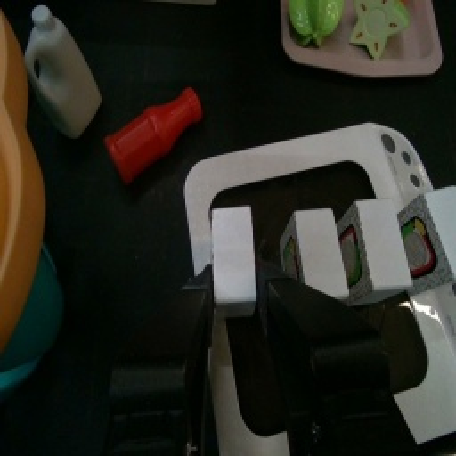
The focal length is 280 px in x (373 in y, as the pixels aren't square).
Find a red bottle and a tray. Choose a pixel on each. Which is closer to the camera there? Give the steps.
Red bottle: pixel (150, 136), depth ~ 20.1 cm
Tray: pixel (417, 50), depth ~ 26.3 cm
Comparison: 20.1 < 26.3
Answer: red bottle
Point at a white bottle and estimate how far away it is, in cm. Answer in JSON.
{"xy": [65, 84], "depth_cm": 19.7}
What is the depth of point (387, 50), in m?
0.262
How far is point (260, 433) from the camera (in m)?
0.148
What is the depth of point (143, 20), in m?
0.266
